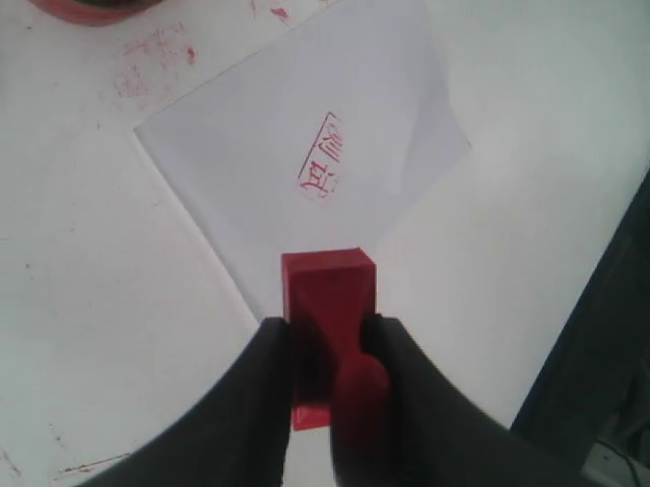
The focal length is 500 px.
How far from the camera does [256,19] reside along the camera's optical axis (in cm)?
20.1

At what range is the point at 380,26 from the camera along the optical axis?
239 millimetres

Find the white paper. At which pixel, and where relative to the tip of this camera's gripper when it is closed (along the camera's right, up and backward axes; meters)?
[235, 122], offset (-0.036, 0.071, -0.077)

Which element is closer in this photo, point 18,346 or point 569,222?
point 18,346

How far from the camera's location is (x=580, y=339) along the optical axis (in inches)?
14.00

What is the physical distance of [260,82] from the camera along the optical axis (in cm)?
20.3

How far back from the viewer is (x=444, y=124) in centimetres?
26.6

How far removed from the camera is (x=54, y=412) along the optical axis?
0.534 ft

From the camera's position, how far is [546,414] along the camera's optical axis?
0.334m

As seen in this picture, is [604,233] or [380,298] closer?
[380,298]

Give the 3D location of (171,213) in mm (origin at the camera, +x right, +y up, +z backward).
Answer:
(-56, 3, -183)

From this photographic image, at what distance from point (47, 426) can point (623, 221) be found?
0.393 metres

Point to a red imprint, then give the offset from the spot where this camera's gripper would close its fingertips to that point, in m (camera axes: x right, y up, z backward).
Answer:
[320,170], offset (-0.003, 0.054, -0.101)

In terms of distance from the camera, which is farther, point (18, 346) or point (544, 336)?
point (544, 336)

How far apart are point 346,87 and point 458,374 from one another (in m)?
0.167

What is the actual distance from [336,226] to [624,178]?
10.83 inches

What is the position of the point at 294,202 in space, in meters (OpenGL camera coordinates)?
(-0.013, 0.008, -0.213)

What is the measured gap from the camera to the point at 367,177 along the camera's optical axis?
0.777ft

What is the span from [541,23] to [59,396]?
0.324 metres
